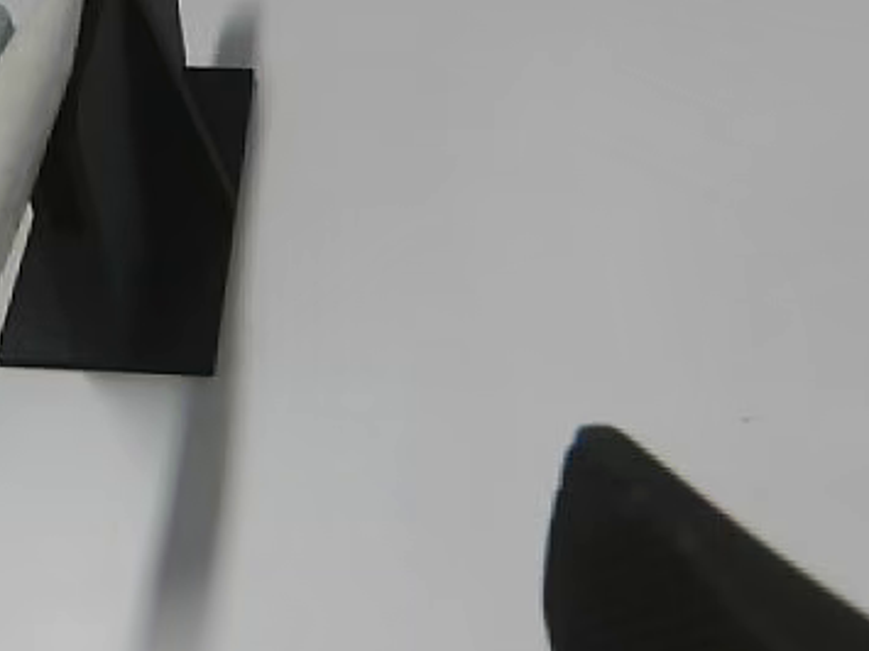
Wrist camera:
1. Figure out the distance from the fingertips to the black knife stand @ <126, 155>. I need it in mm.
~285 millimetres
